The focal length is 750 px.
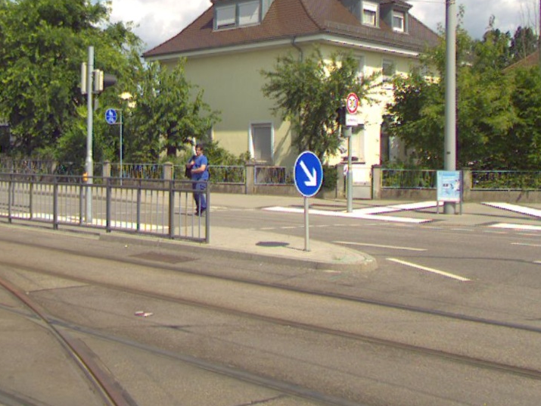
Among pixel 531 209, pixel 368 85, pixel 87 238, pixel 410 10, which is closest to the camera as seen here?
pixel 87 238

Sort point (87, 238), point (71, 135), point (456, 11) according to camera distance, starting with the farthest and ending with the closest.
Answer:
1. point (71, 135)
2. point (456, 11)
3. point (87, 238)

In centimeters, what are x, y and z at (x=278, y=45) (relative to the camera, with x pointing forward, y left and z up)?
(3240, -33, 640)

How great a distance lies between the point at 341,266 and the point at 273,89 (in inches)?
932

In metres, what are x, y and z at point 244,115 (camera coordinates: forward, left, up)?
(33.77, 1.17, 3.72)

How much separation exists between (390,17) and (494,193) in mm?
11387

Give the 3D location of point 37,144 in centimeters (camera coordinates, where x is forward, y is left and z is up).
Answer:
(3455, 1105, 263)

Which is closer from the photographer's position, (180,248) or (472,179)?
(180,248)

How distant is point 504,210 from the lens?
2425 cm

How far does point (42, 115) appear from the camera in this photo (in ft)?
110

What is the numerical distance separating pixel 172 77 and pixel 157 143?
3.76 meters

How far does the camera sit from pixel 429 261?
10438 mm

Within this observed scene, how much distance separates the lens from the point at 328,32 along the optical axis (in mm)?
30421

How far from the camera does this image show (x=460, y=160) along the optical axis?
2391 cm

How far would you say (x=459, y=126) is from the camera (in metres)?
23.8

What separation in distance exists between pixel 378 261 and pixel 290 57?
19.1 meters

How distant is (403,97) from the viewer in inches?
1155

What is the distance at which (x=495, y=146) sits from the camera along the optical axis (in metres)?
29.2

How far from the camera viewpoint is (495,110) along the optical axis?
2940 centimetres

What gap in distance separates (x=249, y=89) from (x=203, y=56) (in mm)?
3275

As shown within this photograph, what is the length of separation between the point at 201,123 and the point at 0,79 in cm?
1014

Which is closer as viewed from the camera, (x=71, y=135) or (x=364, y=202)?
(x=364, y=202)

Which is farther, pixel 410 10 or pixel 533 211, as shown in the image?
pixel 410 10
